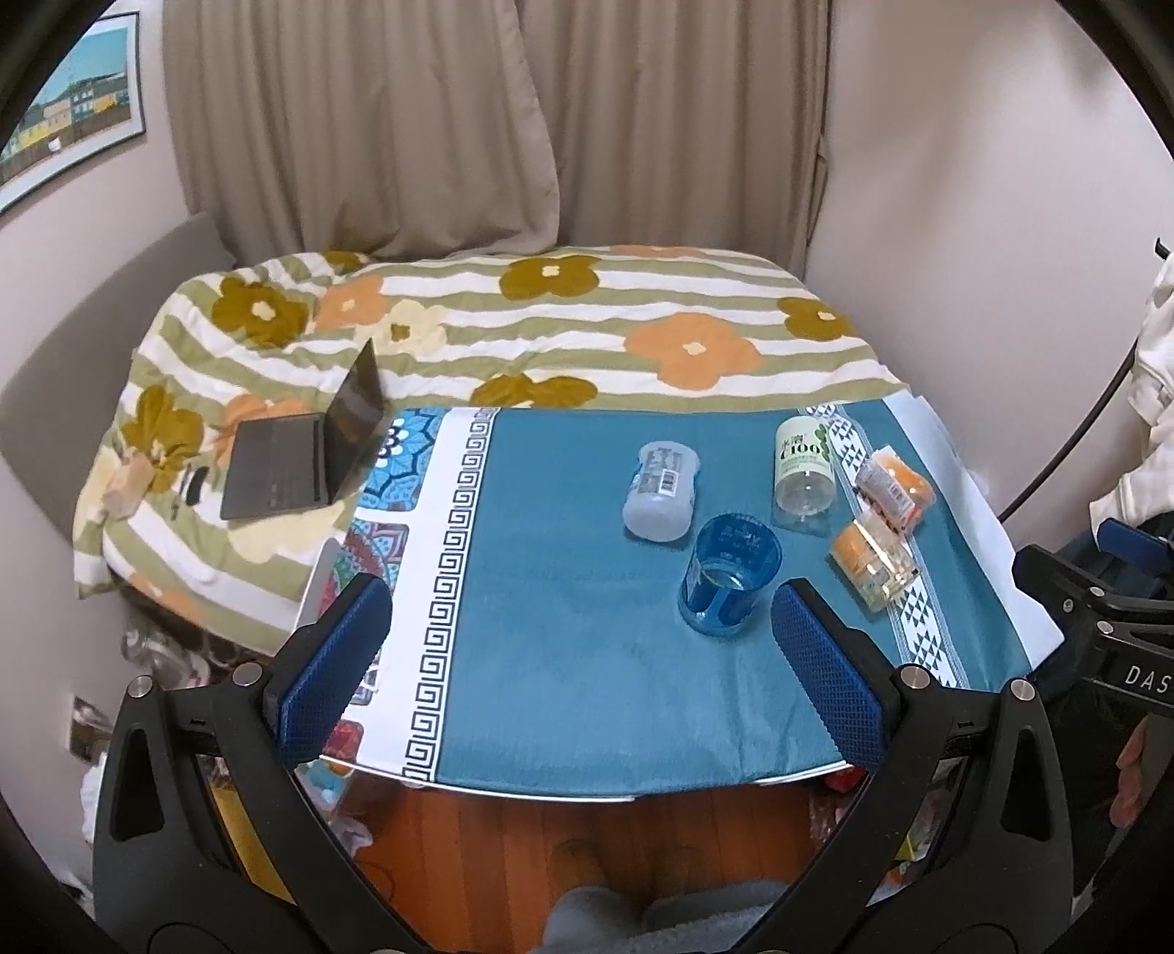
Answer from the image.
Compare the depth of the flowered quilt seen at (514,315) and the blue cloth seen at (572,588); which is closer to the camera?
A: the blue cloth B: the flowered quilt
A: the blue cloth
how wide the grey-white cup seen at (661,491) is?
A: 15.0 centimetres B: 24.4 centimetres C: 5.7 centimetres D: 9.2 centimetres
C: 5.7 centimetres
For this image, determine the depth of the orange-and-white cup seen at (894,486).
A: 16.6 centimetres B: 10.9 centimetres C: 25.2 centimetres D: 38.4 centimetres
D: 38.4 centimetres
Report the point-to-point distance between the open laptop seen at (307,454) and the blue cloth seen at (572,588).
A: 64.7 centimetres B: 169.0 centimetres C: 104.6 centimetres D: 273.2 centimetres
A: 64.7 centimetres
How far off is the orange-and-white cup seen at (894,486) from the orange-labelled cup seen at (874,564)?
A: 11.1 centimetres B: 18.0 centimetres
A: 11.1 centimetres
